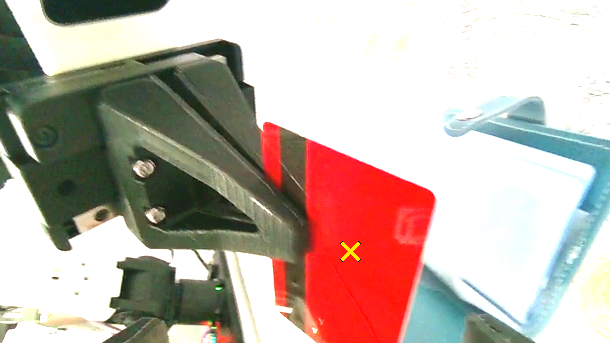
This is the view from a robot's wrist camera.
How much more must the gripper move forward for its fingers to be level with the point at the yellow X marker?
1.6 centimeters
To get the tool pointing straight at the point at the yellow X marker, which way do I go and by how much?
0.8 centimeters to the right / 1.5 centimeters up
